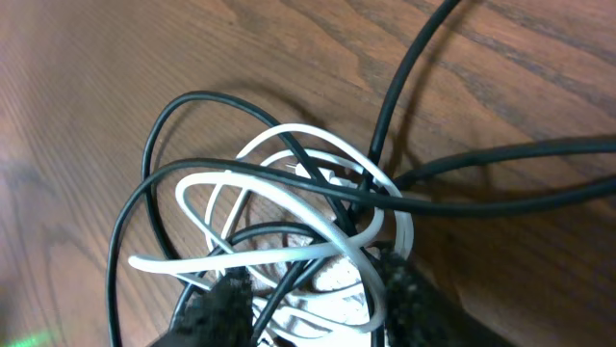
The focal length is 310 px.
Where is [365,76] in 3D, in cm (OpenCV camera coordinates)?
(2.6, -4.1, 13.3)

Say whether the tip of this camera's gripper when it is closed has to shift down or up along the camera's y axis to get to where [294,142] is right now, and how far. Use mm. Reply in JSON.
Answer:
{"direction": "up", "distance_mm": 47}

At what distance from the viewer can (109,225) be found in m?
0.211

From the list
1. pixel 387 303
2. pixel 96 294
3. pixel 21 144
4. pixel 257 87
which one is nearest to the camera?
pixel 387 303

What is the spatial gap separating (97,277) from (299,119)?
182mm

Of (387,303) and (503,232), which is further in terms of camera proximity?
(503,232)

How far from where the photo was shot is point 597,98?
0.315ft

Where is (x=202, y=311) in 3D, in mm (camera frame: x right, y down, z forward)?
(-22, 30, 68)

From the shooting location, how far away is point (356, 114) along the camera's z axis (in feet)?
0.437

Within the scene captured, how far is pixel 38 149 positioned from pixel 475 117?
336 millimetres

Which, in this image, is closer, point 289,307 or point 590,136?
point 590,136

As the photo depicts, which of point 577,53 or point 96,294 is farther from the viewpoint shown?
point 96,294

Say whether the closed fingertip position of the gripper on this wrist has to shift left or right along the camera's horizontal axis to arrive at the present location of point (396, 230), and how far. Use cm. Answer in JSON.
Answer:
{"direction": "right", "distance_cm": 3.5}

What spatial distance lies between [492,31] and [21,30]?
41.4 cm

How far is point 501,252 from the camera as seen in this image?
10.4cm

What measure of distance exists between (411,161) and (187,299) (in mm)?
134

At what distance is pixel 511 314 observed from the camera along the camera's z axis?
3.98 inches

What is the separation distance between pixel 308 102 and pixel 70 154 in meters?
0.212

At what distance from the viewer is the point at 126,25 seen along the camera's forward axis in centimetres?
22.3

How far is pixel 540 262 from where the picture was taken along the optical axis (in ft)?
0.324

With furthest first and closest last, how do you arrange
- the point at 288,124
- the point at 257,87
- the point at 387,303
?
the point at 257,87
the point at 288,124
the point at 387,303

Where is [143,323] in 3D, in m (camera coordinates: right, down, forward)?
(-0.097, 0.091, 0.186)

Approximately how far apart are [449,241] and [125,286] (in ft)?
0.634

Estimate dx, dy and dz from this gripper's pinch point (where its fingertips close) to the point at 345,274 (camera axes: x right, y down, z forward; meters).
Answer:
(0.017, 0.008, 0.034)

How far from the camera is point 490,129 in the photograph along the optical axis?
0.357 feet

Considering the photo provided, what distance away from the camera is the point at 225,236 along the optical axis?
0.157 m

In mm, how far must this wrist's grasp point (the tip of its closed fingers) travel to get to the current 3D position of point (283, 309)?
51
